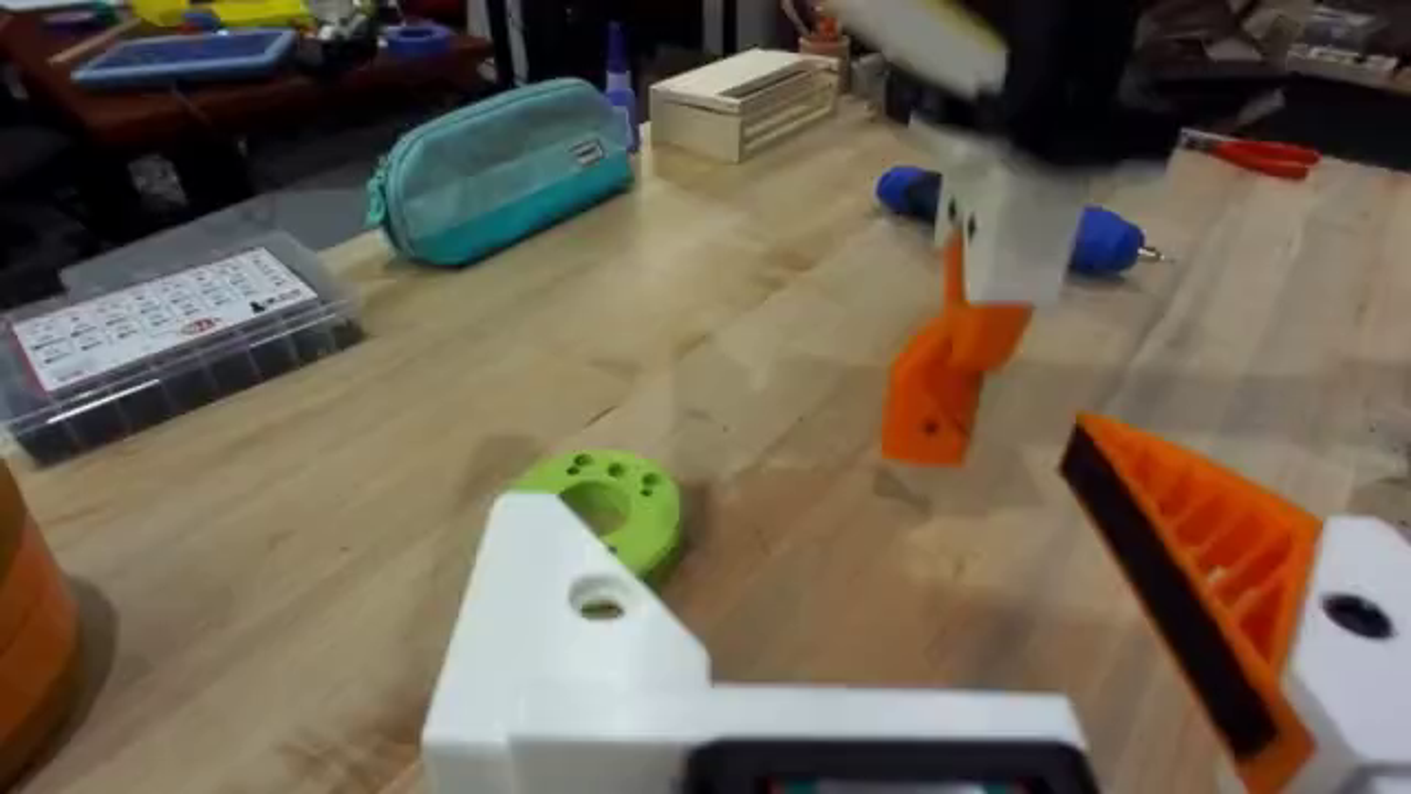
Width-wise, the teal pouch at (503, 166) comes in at 4 in.
